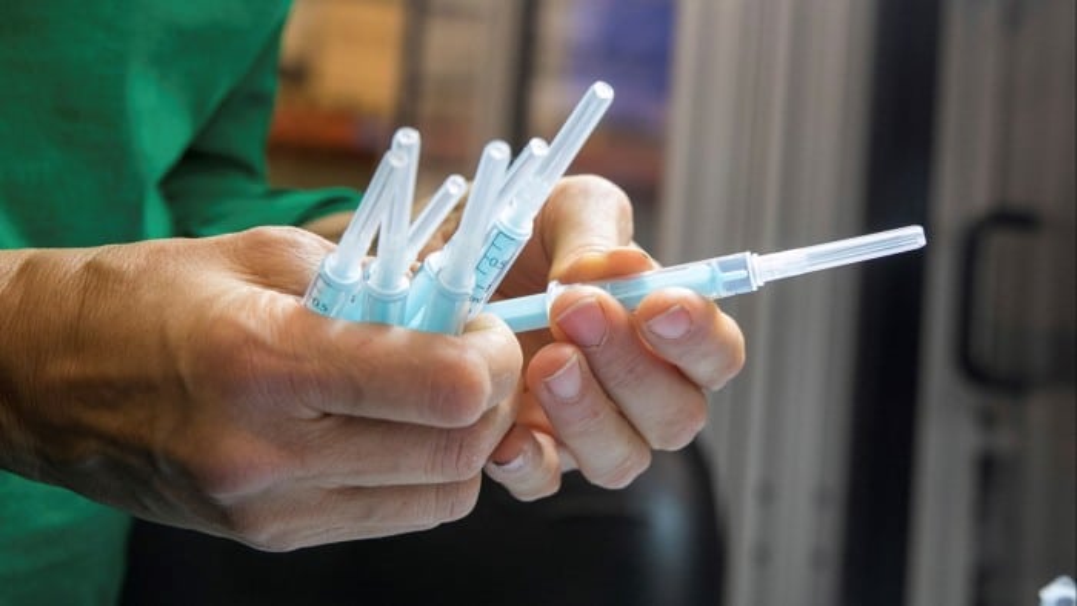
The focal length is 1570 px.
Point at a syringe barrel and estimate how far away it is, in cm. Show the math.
Pixel: (640, 286)
Endpoints: (490, 311), (751, 268)
Apparent size = √((751 - 490)² + (311 - 268)²) = 265 px
Physical size ≈ 7.0 cm
Distance = focal length × physical size / apparent size = 1570 × 7.0 / 265 = 41.5 cm
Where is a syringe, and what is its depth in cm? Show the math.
Pixel: (717, 274)
Endpoints: (486, 311), (923, 237)
Apparent size = √((923 - 486)² + (311 - 237)²) = 443 px
Physical size ≈ 11.5 cm
Distance = focal length × physical size / apparent size = 1570 × 11.5 / 443 = 40.8 cm
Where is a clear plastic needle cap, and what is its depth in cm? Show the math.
Pixel: (836, 253)
Endpoints: (756, 271), (922, 234)
Apparent size = √((922 - 756)² + (271 - 234)²) = 170 px
Physical size ≈ 4.3 cm
Distance = focal length × physical size / apparent size = 1570 × 4.3 / 170 = 39.7 cm
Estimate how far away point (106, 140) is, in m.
0.509
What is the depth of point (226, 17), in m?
0.549
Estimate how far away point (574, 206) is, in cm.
48.1
